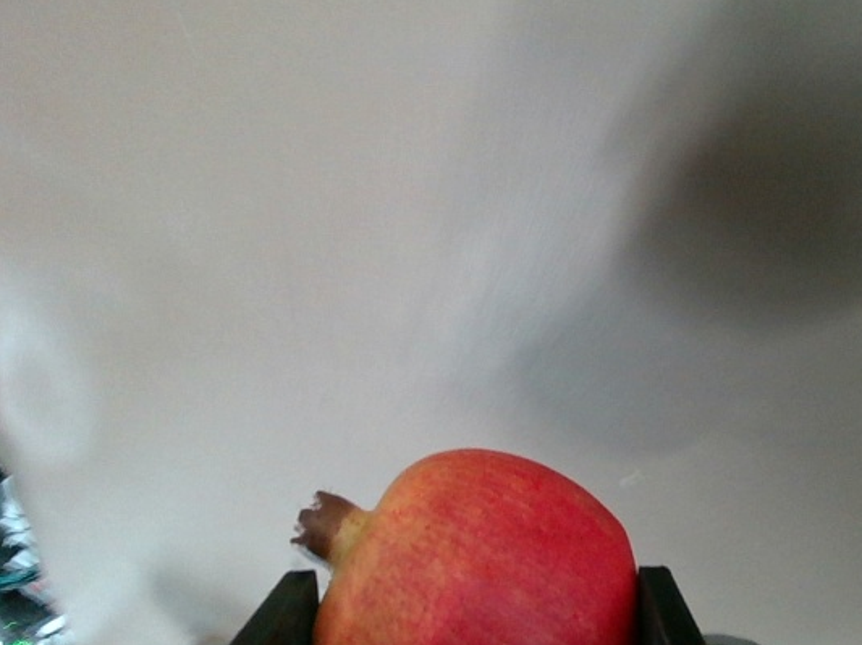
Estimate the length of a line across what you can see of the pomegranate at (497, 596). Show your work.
Actual span ≈ 6.7 cm
Edges: (325, 596), (634, 596)
Span in the image = 634 - 325 = 309 px
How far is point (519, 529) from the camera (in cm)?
13.0
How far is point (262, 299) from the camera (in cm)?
30.0
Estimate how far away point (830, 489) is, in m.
0.238
